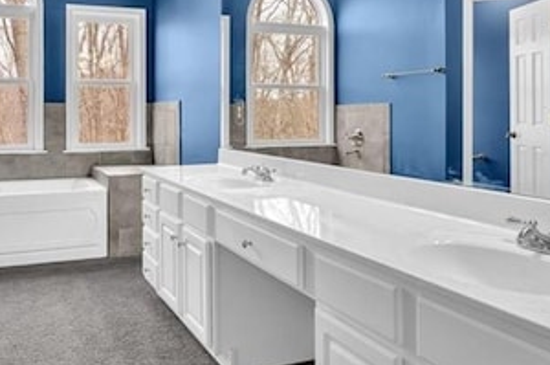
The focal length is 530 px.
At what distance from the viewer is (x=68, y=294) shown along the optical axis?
3.24m

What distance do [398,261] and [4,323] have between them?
235 cm

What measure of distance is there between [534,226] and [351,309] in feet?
1.67

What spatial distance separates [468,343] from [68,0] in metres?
4.18

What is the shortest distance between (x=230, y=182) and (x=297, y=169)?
35cm

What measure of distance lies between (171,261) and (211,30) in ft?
4.99

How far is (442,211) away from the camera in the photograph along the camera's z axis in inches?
74.2

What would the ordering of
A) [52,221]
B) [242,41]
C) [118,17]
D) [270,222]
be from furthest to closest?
1. [118,17]
2. [52,221]
3. [242,41]
4. [270,222]

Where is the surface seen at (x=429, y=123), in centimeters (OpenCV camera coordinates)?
(53, -22, 193)

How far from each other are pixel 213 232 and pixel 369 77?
0.91m

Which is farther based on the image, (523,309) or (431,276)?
(431,276)

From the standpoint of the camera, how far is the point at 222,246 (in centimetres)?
230

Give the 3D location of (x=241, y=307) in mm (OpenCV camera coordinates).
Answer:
(-162, 522, 2362)

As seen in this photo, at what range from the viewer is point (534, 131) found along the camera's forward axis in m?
1.59

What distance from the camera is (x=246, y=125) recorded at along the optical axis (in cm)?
304

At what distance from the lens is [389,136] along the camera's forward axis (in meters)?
2.11

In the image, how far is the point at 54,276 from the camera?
11.7 feet

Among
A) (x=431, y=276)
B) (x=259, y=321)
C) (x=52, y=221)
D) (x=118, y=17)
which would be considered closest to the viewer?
(x=431, y=276)

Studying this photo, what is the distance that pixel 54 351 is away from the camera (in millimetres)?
2508

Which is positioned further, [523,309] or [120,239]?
[120,239]

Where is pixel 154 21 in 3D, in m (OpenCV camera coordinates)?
(-1.09, -1.46, 4.53)

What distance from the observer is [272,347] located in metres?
2.44
